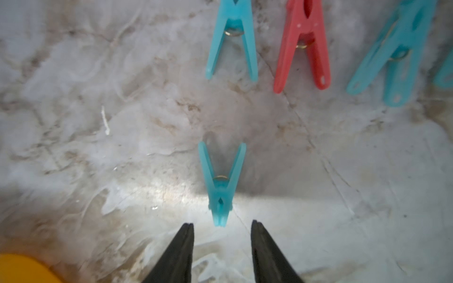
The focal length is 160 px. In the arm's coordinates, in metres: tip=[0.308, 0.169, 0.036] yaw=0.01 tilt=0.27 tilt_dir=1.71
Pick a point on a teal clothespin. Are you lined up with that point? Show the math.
Teal clothespin: at (220, 181)
Spot straight below the gripper: (225, 217)
Gap right in the image ≈ -0.004 m
Gap up in the image ≈ 0.022 m
Image right, in the arm's axes = (cos(yaw), sin(yaw)) = (cos(0.01), sin(0.01)) = (1.000, 0.010)
Image up, in the arm's axes = (-sin(yaw), cos(yaw)) = (-0.010, 1.000)
Move = gap right * image right + gap up * image up = -0.004 * (1.000, 0.010) + 0.022 * (-0.010, 1.000) = (-0.004, 0.022) m
Goal = tip + move = (0.308, 0.169) + (-0.004, 0.022) = (0.304, 0.191) m
Distance to move = sqrt((-0.004)^2 + 0.022^2) = 0.022 m
Lined up (within 0.02 m)? 0.022 >= 0.02, so no
